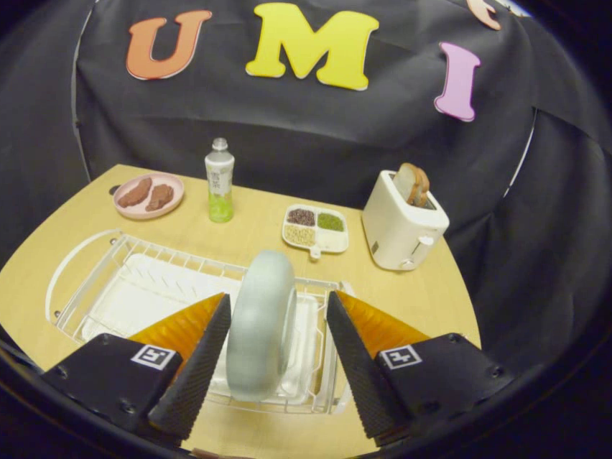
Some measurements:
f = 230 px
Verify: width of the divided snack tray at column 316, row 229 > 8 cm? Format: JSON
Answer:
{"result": true}
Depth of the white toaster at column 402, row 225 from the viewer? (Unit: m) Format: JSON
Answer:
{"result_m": 0.411}
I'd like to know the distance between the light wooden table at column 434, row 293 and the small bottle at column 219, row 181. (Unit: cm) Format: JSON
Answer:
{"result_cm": 60.0}
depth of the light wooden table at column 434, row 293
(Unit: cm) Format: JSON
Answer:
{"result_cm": 43.8}
